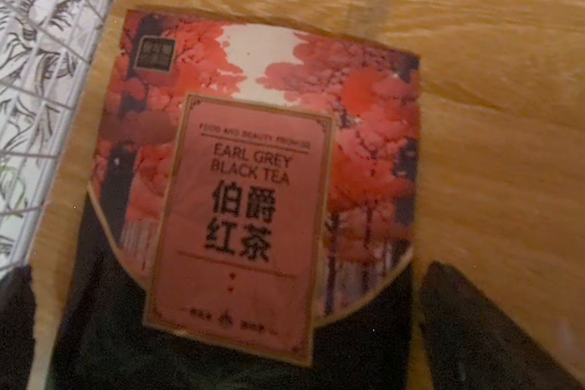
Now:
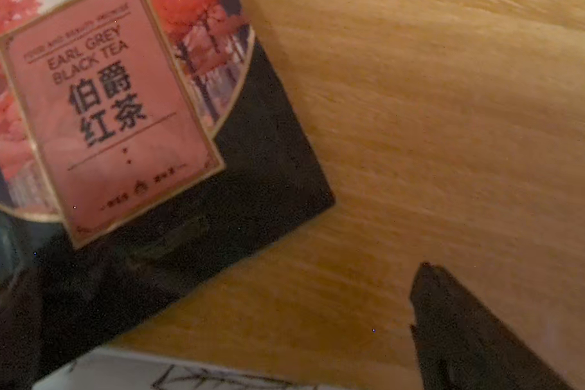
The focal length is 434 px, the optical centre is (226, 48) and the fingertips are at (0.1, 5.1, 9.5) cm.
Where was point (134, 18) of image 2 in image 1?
[309, 161]
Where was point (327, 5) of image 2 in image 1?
[531, 154]
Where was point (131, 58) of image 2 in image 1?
[285, 196]
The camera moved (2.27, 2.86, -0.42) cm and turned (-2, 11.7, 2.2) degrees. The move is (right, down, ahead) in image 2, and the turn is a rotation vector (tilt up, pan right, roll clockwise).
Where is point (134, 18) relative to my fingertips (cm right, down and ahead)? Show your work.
Match in image 1: (309, 161)
Lens distortion: small
Without the rotation = (309, 161) rotated by (2, -11.7, -2.2) degrees = (223, 141)
Disparity in y = 141 - 18 = 123 px
Pixels from centre = 141 - 48 = 93 px
Depth = (focal length * move down - pixels from centre * move ahead) / disparity = (434 * 2.86 - 93 * (-0.42)) / 123 = (1241.24 - (-39.06)) / 123 = 1280.3 / 123 = 10.4 cm
Right of the camera = (x - centre x) * depth / focal length = (134 - 226) * 10.4 / 434 = -2.2 cm
Down from the camera = (y - centre y) * depth / focal length = (18 - 48) * 10.4 / 434 = -0.7 cm
From the fingertips = (right, down, depth) - fingertips = (-2.2, -0.7, 10.4) - (0.1, 5.1, 9.5) = (-2.3, -5.8, 0.9) cm
Between the fingers? no
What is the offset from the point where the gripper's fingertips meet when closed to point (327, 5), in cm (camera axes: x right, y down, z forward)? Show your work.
Match in image 1: (531, 154)
Lens distortion: small, but non-square pixels can throw off triangulation
Estimated depth: about 12.0 cm
Right of the camera = (x - centre x) * depth / focal length = (327 - 226) * 12.0 / 434 = 2.8 cm
Down from the camera = (y - centre y) * depth / focal length = (5 - 48) * 12.0 / 434 = -1.2 cm
From the fingertips = (right, down, depth) - fingertips = (2.8, -1.2, 12.0) - (0.1, 5.1, 9.5) = (2.7, -6.3, 2.5) cm
Between the fingers? no
